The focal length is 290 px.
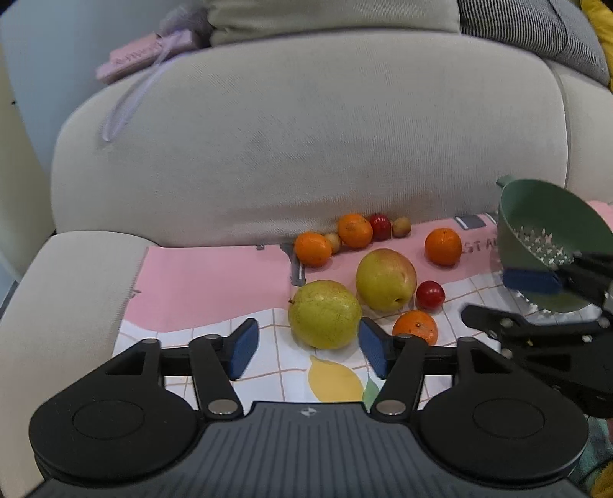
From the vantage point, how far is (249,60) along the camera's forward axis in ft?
0.997

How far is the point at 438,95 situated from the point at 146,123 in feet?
1.323

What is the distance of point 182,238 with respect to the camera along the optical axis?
38.5 centimetres

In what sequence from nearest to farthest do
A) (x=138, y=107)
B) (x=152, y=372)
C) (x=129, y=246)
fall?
(x=152, y=372)
(x=138, y=107)
(x=129, y=246)

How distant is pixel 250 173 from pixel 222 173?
37 millimetres

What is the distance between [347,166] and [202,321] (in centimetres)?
25.6

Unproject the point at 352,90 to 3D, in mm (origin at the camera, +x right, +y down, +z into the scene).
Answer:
(48, -216, 318)

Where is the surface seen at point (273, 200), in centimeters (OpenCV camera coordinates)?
(-5.4, -7.7, 36.7)

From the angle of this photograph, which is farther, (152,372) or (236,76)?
(236,76)

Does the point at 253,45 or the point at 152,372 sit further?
the point at 253,45

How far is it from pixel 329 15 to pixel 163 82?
0.820 ft

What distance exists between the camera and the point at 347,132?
33.7cm

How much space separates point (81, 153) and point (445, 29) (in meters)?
0.616

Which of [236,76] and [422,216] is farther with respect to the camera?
[422,216]

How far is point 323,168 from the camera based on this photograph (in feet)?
1.158

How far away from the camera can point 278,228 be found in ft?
1.259

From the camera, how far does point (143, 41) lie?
32.0cm

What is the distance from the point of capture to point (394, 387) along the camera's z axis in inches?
2.74

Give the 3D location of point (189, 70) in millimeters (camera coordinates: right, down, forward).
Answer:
(-172, -260, 303)

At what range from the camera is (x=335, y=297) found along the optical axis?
9.71 inches

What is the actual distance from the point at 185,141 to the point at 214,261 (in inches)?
6.54

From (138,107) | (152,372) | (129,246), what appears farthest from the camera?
(129,246)

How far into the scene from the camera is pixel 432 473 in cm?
4.0
